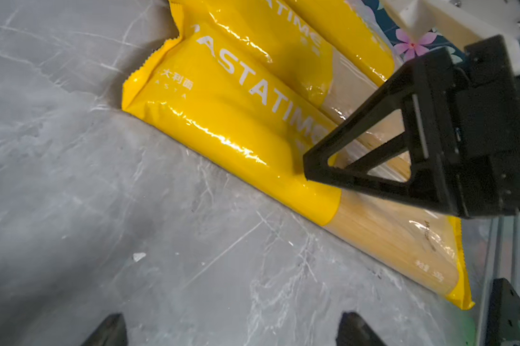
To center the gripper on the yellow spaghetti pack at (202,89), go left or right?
left
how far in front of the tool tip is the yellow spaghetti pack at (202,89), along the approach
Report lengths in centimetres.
~12.3 centimetres
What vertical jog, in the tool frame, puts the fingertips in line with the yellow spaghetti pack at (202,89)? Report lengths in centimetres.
up 3.3 centimetres
